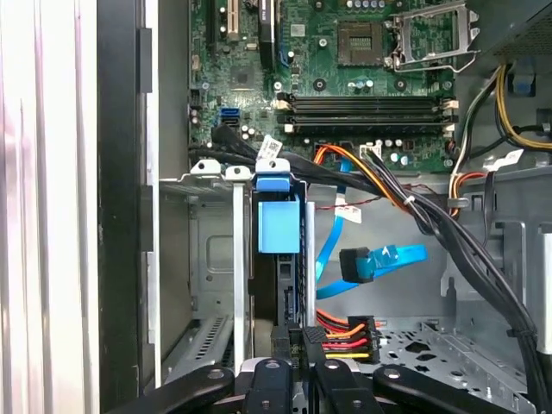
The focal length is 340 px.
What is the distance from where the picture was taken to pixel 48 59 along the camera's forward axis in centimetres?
33.5

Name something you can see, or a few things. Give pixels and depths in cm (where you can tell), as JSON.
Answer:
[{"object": "blue data cable", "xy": [379, 261]}, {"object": "coloured power plug", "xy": [345, 337], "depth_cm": 17.6}]

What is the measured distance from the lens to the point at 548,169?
7.95 inches

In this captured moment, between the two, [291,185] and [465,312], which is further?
[465,312]

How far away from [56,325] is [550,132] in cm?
51.3

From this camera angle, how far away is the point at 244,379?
0.110 metres

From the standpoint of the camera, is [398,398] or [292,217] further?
[292,217]

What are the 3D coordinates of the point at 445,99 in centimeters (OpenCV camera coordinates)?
(15.3, -9.9, 30.3)

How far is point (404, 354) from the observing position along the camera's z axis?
270 mm

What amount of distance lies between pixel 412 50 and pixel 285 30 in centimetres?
12.0

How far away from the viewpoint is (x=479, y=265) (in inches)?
8.71

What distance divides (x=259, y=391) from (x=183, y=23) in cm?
30.0

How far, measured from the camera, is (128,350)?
0.157 m

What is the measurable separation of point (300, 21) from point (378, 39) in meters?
0.074

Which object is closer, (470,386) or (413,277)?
(470,386)

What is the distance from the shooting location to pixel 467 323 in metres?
0.301

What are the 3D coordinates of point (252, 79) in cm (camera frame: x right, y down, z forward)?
(-2.0, -12.1, 31.5)

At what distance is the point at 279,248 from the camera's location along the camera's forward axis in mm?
174
